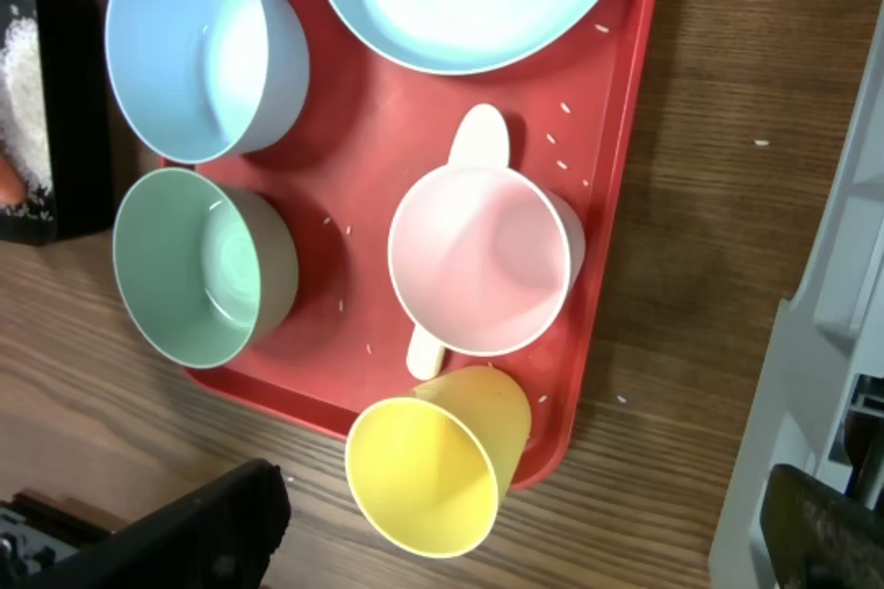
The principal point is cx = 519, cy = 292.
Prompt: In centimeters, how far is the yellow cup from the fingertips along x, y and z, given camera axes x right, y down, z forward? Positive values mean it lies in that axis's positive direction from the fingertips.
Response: (-4.6, 4.8, 19.7)

